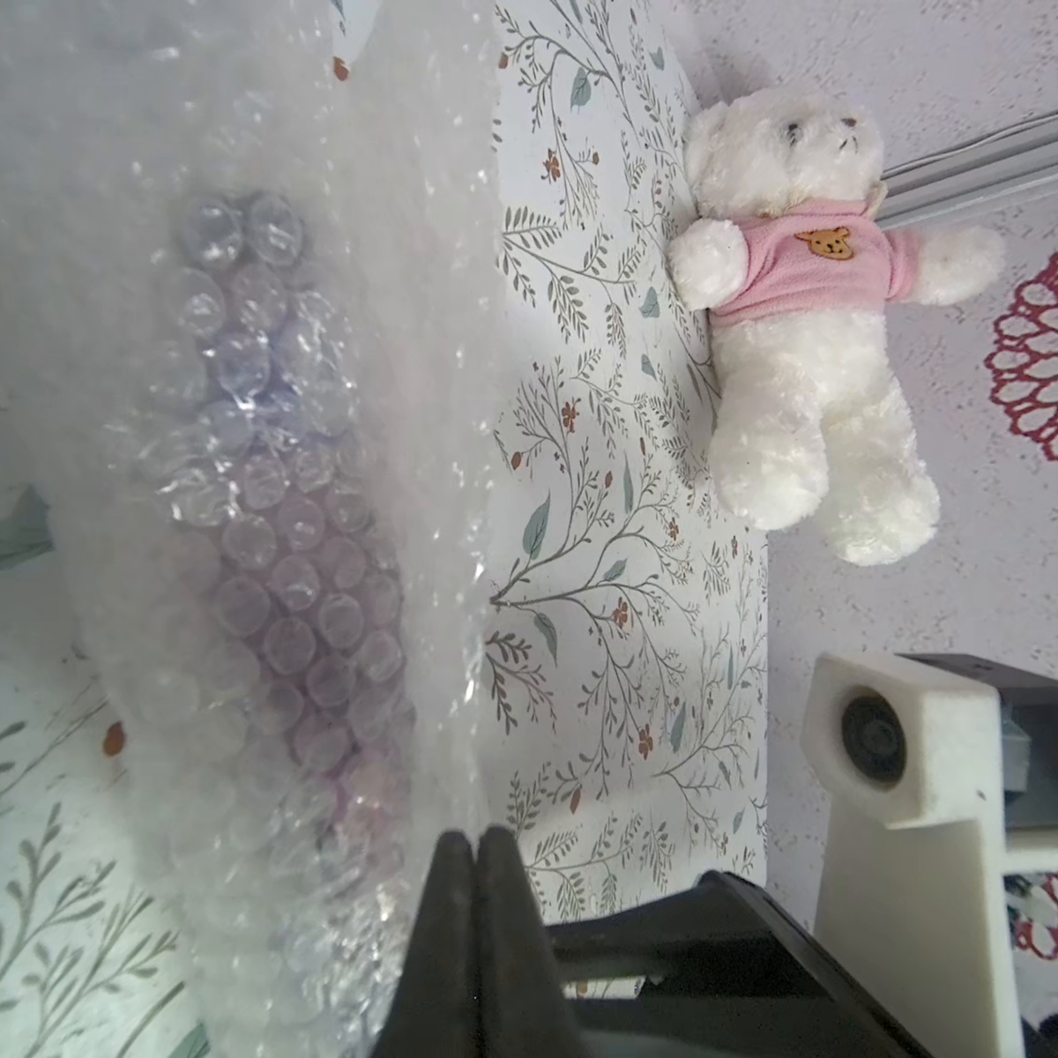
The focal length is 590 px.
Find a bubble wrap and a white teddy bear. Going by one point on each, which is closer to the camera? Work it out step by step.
Bubble wrap: pixel (233, 255), depth ≈ 12.0 cm
White teddy bear: pixel (791, 266), depth ≈ 39.2 cm
Depths: 12.0 < 39.2
Answer: bubble wrap
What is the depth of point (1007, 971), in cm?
11.1
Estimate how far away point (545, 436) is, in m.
0.263
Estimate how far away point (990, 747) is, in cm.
11.5
